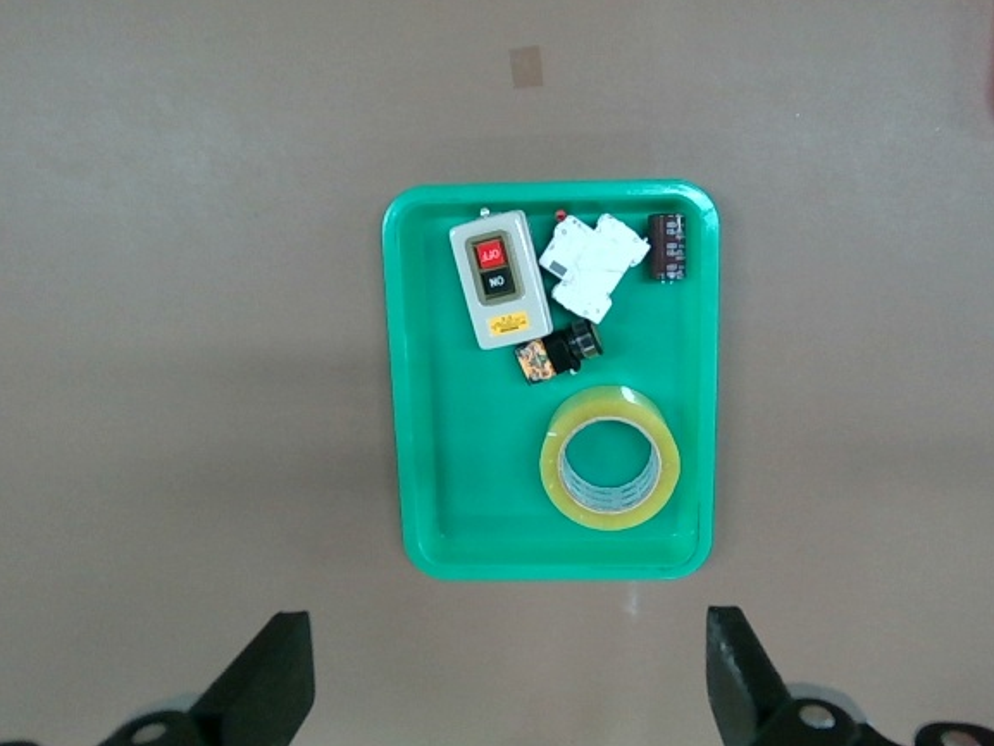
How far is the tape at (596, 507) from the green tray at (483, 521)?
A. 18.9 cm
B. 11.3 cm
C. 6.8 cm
B.
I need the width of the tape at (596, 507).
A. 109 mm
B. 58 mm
A.
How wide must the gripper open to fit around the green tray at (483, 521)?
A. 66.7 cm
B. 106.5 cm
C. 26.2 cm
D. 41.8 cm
C.
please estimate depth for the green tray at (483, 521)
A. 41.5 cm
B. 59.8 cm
B.
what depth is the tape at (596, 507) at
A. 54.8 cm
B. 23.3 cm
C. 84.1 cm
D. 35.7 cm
A.
